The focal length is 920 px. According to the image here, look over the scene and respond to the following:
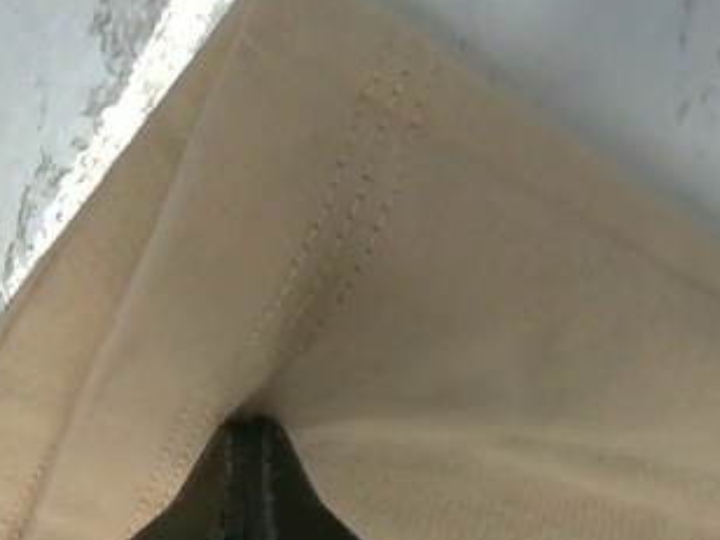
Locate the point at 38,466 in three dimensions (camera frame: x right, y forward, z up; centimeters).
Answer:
(-5.6, 15.3, -3.4)

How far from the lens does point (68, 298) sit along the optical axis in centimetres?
14.4

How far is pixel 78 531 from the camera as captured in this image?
0.511 ft

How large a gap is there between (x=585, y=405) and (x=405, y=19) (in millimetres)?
63

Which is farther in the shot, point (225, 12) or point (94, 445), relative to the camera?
point (94, 445)

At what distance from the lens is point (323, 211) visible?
0.135 metres

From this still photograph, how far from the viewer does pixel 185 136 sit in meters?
0.134

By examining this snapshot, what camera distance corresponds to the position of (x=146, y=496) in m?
0.152

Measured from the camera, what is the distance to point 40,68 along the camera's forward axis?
0.131 metres

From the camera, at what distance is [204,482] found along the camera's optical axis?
11.5cm

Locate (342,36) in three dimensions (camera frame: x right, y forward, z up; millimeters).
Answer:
(-3, 128, 32)

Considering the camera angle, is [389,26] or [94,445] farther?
[94,445]

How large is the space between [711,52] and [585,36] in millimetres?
16

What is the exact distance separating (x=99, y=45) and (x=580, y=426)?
0.091 m

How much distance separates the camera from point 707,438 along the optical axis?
0.142 m

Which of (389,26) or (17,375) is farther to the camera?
(17,375)

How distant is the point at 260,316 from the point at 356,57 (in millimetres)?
41

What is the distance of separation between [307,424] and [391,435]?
0.044 ft

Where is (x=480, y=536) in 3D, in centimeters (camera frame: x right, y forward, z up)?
(2.0, 15.1, -4.4)

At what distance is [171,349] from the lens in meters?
0.143

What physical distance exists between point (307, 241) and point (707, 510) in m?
0.076
